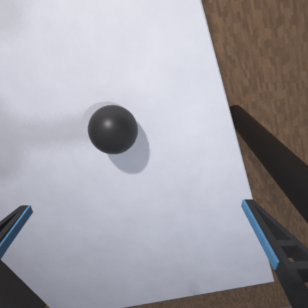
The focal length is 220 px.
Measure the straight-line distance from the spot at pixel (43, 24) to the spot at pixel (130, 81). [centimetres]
13.2 cm
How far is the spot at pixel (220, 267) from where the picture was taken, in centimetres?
47.3 cm
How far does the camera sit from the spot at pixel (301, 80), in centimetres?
103.5 cm
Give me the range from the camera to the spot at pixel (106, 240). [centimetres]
46.1 cm
